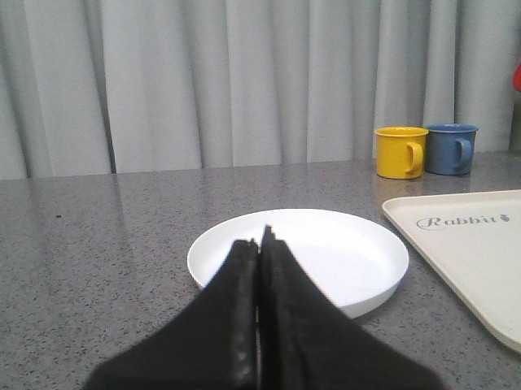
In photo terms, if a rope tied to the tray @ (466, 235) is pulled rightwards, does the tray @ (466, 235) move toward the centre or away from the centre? Away from the centre
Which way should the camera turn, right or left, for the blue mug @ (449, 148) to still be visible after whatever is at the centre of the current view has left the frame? Right
